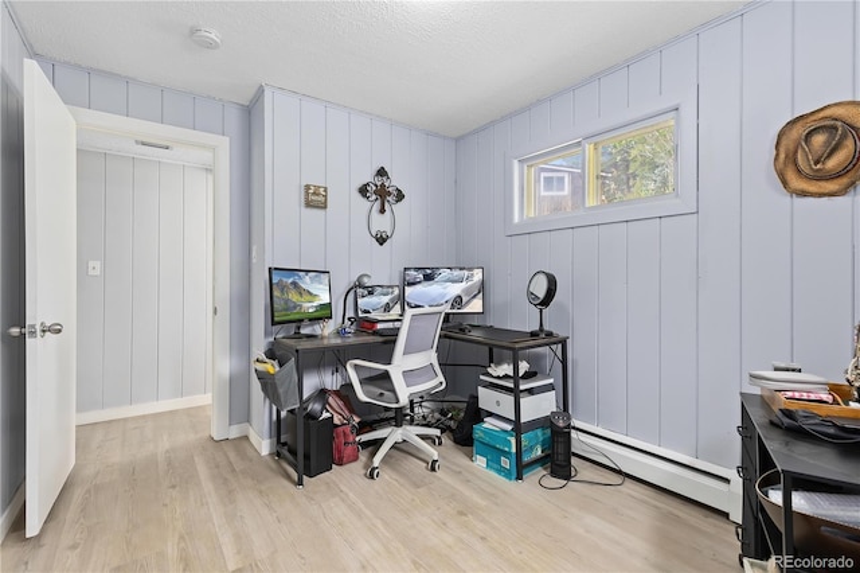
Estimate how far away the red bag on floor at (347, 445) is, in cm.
252.5
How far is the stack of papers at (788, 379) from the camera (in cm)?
139.6
